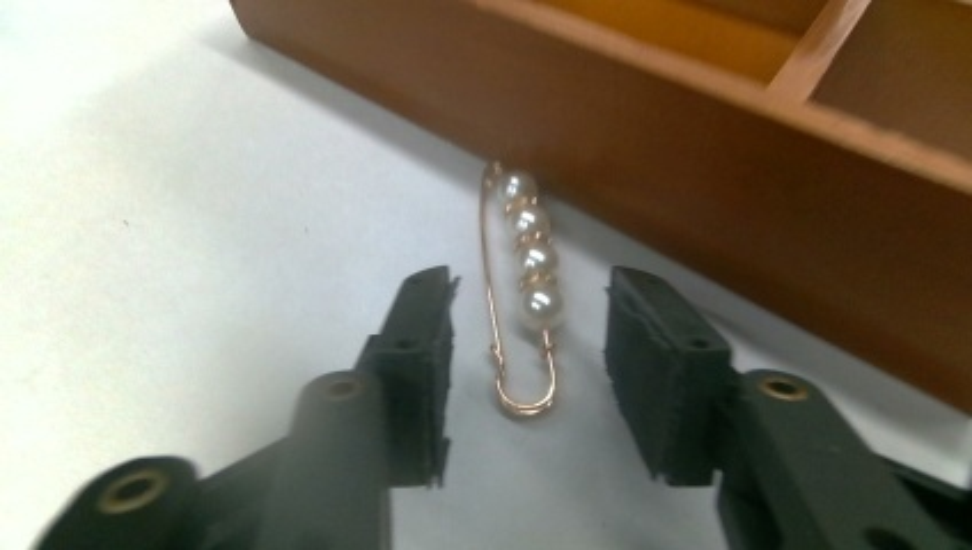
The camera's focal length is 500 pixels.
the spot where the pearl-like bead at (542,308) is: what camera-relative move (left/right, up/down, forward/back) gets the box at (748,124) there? Left 0.035m, down 0.036m and forward 0.030m.
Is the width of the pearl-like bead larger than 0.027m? No.
